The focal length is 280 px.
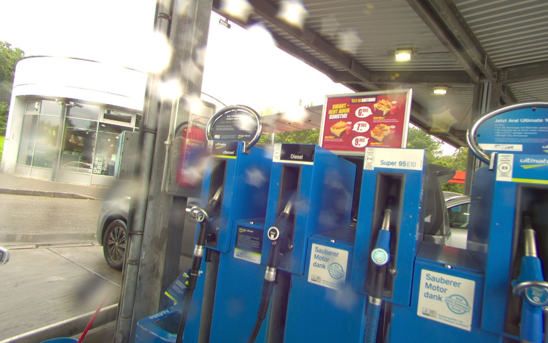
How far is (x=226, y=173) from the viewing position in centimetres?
140

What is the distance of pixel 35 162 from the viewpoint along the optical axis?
1337cm

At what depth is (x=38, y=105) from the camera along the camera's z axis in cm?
1334

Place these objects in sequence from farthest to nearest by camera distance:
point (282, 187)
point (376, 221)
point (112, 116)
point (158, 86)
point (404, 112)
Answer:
point (112, 116), point (376, 221), point (158, 86), point (282, 187), point (404, 112)

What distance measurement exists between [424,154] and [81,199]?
36.8ft

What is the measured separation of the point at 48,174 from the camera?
42.7 ft

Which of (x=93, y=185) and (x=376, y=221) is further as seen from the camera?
(x=93, y=185)

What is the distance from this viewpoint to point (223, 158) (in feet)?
4.60

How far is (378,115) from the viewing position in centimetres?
128

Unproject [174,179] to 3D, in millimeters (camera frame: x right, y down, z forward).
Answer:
(-635, 1, 1768)

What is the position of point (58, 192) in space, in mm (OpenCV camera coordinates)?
(-7146, 428, 9310)

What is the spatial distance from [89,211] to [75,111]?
10.5 metres

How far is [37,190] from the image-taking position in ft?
30.4

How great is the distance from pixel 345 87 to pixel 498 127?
808cm

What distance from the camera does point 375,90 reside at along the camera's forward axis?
1370mm

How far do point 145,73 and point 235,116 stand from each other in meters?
1.24

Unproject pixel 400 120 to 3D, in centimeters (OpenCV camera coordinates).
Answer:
(59, -27, 133)

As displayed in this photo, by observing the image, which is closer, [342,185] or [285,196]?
[342,185]

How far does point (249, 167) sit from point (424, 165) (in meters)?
0.85

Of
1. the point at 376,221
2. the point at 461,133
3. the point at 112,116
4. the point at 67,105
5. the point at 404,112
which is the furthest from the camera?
the point at 112,116

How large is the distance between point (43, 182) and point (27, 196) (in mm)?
3361

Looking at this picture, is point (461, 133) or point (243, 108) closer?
point (243, 108)

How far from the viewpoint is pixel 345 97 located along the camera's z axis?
4.14 feet
